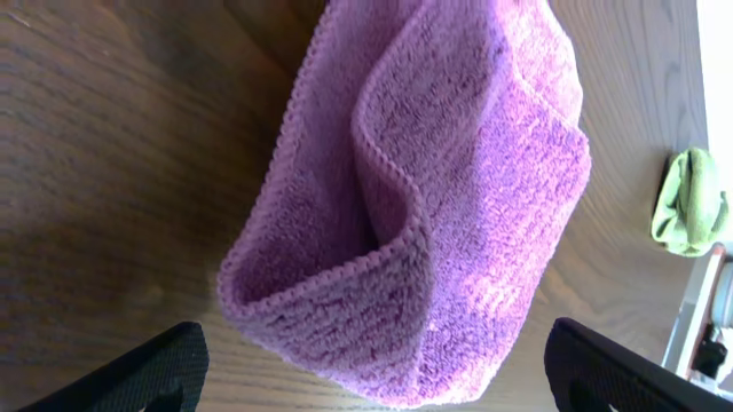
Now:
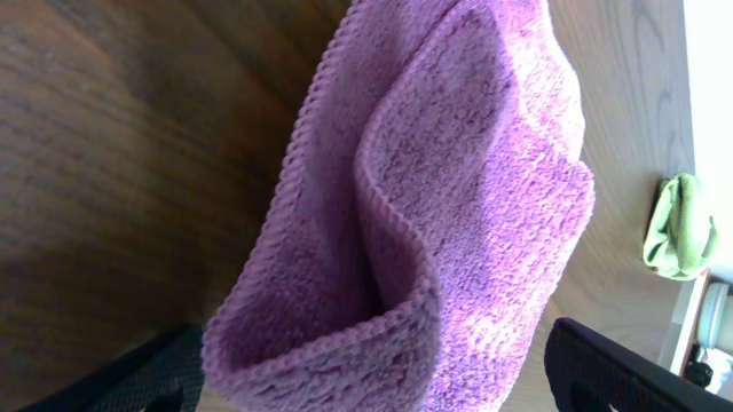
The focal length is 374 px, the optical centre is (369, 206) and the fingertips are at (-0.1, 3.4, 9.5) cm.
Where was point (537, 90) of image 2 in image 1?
[531, 57]
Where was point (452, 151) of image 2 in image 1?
[446, 114]
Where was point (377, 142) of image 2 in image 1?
[372, 102]
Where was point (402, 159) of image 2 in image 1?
[398, 121]
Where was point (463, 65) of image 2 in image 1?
[455, 31]
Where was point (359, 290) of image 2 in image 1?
[358, 242]
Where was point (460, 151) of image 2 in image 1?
[454, 114]
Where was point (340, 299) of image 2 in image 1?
[341, 248]
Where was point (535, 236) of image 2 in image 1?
[531, 199]
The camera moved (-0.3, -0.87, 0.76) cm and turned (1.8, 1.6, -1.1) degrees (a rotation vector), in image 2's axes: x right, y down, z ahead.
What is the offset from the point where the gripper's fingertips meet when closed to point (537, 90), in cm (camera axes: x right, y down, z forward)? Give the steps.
Match in image 1: (531, 57)
Lens distortion: small
With the camera's turn undone = (531, 57) rotated by (-1.8, -1.6, 1.1) degrees = (520, 75)
Parallax in x = 520 - 537 = -17 px
Pixels from centre = 520 - 369 = 151 px
Depth = (focal length · move right - pixels from centre · move ahead) / parallax = (374 · (-0.3) - 151 · 0.76) / (-17) = (-112.2 - 114.76) / (-17) = -226.96 / (-17) = 13.4 cm
Right of the camera = (x - centre x) · depth / focal length = (537 - 369) · 13.4 / 374 = 6.0 cm
Down from the camera = (y - centre y) · depth / focal length = (90 - 206) · 13.4 / 374 = -4.2 cm
From the fingertips = (right, down, depth) - fingertips = (6.0, -4.2, 13.4) - (-0.1, 3.4, 9.5) = (6.1, -7.6, 3.9) cm
Is that point where the fingertips would close? no
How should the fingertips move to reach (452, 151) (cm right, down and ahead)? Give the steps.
Match in image 1: (446, 114)
Lens distortion: small
With the camera's turn undone = (446, 114) rotated by (-1.8, -1.6, 1.1) degrees = (436, 128)
Parallax in y = 128 - 151 = -23 px
Pixels from centre = 128 - 206 = -78 px
Depth = (focal length · move down - pixels from centre · move ahead) / parallax = (374 · (-0.87) - (-78) · 0.76) / (-23) = (-325.38 - (-59.28)) / (-23) = -266.1 / (-23) = 11.6 cm
Right of the camera = (x - centre x) · depth / focal length = (452 - 369) · 11.6 / 374 = 2.6 cm
Down from the camera = (y - centre y) · depth / focal length = (151 - 206) · 11.6 / 374 = -1.7 cm
From the fingertips = (right, down, depth) - fingertips = (2.6, -1.7, 11.6) - (-0.1, 3.4, 9.5) = (2.7, -5.1, 2.1) cm
Is that point where the fingertips would close? no
